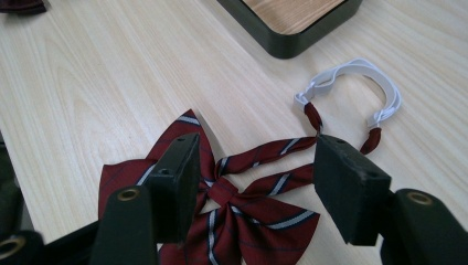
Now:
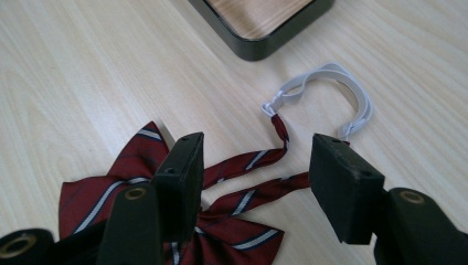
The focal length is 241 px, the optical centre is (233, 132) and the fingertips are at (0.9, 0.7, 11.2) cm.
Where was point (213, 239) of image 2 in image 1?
[249, 218]
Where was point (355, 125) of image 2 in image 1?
[386, 113]
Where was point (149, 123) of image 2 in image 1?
[188, 111]
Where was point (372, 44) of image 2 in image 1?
[395, 45]
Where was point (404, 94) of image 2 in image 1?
[429, 88]
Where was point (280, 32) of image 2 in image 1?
[309, 32]
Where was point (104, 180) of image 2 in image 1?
[143, 163]
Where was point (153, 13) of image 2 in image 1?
[192, 19]
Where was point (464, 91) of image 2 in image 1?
out of view
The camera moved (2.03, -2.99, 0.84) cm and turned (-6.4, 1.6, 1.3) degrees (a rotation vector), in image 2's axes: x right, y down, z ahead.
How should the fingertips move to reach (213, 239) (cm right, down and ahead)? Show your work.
Same point in image 1: (249, 218)
Lens distortion: small
Without the rotation = (249, 218) rotated by (6.4, -1.6, -1.3) degrees = (243, 188)
Shift in y = 188 - 239 = -51 px
Pixels from centre = 188 - 132 = 56 px
Depth = (focal length * move down - pixels from centre * move ahead) / shift = (241 * (-2.99) - 56 * 0.84) / (-51) = (-720.59 - 47.04) / (-51) = -767.63 / (-51) = 15.1 cm
Right of the camera = (x - centre x) * depth / focal length = (213 - 233) * 15.1 / 241 = -1.3 cm
Down from the camera = (y - centre y) * depth / focal length = (239 - 132) * 15.1 / 241 = 6.7 cm
From the fingertips = (right, down, depth) - fingertips = (-1.3, 6.7, 15.1) - (0.9, 0.7, 11.2) = (-2.2, 6.0, 3.9) cm
Is that point where the fingertips would close? no
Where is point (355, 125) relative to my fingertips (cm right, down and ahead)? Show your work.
Same point in image 1: (386, 113)
Lens distortion: small
Without the rotation = (386, 113) rotated by (6.4, -1.6, -1.3) degrees = (378, 83)
Shift in y = 83 - 125 = -42 px
Pixels from centre = 83 - 132 = -49 px
Depth = (focal length * move down - pixels from centre * move ahead) / shift = (241 * (-2.99) - (-49) * 0.84) / (-42) = (-720.59 - (-41.16)) / (-42) = -679.43 / (-42) = 16.2 cm
Right of the camera = (x - centre x) * depth / focal length = (355 - 233) * 16.2 / 241 = 8.2 cm
Down from the camera = (y - centre y) * depth / focal length = (125 - 132) * 16.2 / 241 = -0.5 cm
From the fingertips = (right, down, depth) - fingertips = (8.2, -0.5, 16.2) - (0.9, 0.7, 11.2) = (7.3, -1.2, 5.0) cm
Is that point where the fingertips would close? no
